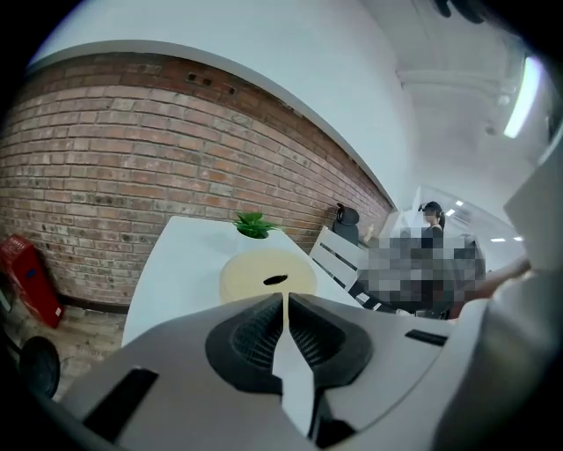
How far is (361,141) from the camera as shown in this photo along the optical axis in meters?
0.819

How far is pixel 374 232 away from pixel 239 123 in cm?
250.3

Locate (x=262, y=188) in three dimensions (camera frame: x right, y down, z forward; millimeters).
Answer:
(-121, -218, 734)

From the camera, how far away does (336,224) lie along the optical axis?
37.05 inches

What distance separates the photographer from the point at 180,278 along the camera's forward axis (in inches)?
10.72

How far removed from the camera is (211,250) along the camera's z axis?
424mm

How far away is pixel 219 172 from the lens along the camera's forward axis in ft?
1.886

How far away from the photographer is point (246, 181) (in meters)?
0.665

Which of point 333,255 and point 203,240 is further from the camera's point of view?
point 333,255

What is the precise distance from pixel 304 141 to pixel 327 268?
83.6 centimetres

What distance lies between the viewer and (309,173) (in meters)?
0.856

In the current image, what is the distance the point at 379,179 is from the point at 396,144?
580 mm

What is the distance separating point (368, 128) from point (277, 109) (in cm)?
74.6

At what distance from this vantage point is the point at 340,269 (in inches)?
30.93

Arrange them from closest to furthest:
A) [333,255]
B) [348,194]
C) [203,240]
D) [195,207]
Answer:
[203,240]
[195,207]
[333,255]
[348,194]

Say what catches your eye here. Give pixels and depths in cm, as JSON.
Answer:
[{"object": "box", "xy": [268, 275], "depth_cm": 27.9}]

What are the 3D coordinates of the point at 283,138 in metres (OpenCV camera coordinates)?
(-0.001, -0.498, 0.666)

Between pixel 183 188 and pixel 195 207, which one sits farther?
pixel 195 207
